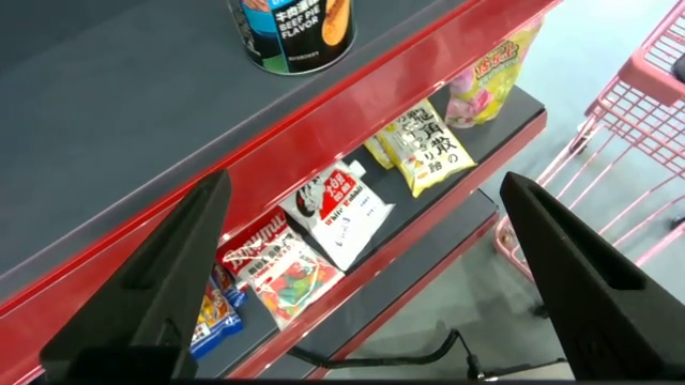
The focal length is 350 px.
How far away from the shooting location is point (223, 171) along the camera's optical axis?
0.12m

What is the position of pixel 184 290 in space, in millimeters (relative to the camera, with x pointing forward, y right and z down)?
(87, -40, 22)

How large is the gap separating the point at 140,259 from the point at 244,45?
0.15 metres

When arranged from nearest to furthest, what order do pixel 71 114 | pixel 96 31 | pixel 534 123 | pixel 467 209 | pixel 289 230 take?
pixel 71 114 < pixel 96 31 < pixel 289 230 < pixel 534 123 < pixel 467 209

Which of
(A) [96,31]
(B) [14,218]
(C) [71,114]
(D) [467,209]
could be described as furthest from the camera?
(D) [467,209]

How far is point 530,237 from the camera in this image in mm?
110

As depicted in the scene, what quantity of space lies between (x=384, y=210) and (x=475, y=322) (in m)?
0.57

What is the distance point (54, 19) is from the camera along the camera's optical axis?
0.765 ft

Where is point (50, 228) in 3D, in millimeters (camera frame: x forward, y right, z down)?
(162, -137, 12)

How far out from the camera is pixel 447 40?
22.1cm

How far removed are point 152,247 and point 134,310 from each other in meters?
0.02

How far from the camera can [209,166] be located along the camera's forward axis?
0.572 feet

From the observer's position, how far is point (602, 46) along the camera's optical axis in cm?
136.9

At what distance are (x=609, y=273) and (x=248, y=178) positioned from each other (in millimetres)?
157

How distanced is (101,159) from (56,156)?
2.7cm

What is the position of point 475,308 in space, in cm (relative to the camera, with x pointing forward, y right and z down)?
(97.6, 36.7, 29.6)

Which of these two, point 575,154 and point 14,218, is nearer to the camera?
point 14,218

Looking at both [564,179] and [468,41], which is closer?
[468,41]

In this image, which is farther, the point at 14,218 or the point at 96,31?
the point at 96,31

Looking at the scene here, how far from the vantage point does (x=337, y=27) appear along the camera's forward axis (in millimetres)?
176

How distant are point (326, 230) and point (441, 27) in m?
0.40

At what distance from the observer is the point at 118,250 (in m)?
0.17

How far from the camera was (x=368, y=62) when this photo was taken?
0.646ft
